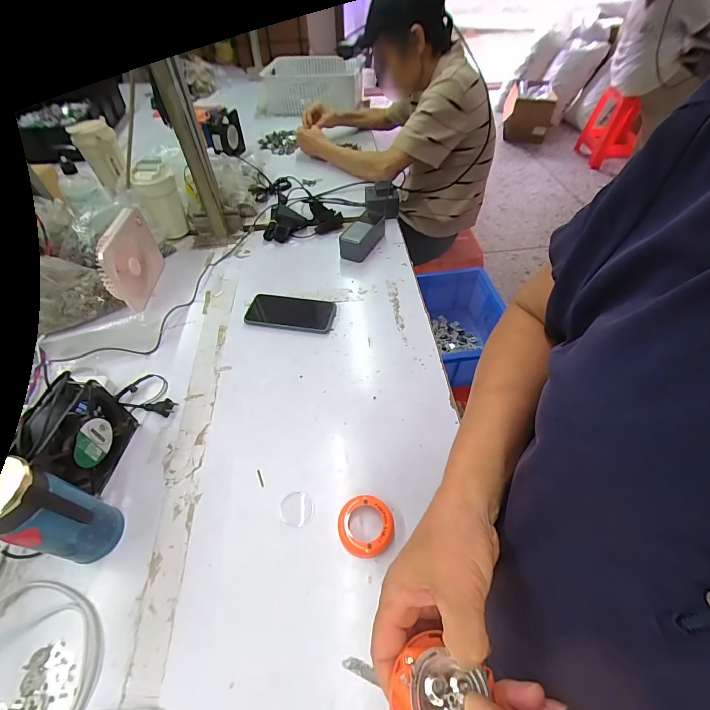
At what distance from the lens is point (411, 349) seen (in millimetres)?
614

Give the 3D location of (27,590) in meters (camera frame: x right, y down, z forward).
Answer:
(-0.375, 0.269, 0.412)

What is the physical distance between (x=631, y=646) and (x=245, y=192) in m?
0.940

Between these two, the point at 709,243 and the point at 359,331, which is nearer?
the point at 709,243

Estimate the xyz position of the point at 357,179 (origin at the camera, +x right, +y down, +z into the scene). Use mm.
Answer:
(6, -471, 967)

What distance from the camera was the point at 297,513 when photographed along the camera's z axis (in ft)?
1.489

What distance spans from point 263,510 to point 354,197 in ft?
2.511

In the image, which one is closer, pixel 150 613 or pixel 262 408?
pixel 150 613

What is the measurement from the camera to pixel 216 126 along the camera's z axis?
985 millimetres

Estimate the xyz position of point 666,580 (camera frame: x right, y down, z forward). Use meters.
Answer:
(0.145, 0.105, 0.167)

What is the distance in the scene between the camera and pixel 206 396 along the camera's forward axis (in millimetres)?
569

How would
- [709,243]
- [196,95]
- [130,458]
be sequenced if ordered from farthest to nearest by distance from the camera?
[196,95] → [130,458] → [709,243]

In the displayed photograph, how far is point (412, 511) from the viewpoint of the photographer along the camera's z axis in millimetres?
445

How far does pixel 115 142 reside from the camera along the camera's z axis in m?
0.809

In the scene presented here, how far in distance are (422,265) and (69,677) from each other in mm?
1243

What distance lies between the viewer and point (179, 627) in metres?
0.386

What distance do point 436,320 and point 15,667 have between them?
99.0 cm

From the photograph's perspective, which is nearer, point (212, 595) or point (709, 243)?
point (709, 243)

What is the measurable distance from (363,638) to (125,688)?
0.790 ft

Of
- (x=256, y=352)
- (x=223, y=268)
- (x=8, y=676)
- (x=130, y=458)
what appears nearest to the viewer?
(x=8, y=676)

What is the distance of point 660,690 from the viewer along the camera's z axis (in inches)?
6.33

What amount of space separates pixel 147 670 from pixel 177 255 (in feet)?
2.430

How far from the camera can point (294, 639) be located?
376 millimetres
